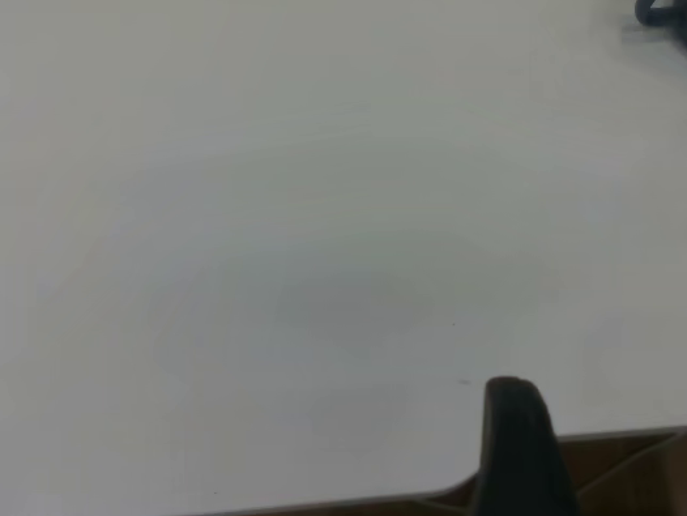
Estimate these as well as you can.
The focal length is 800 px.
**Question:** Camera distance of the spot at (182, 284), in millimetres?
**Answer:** 508 mm

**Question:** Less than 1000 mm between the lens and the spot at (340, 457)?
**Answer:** Yes

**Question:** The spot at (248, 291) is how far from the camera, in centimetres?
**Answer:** 50.4 cm

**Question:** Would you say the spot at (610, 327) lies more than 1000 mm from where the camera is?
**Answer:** No

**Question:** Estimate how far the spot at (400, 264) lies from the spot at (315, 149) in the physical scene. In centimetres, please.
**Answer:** 10.3 cm

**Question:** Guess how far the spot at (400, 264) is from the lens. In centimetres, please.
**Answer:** 50.9 cm

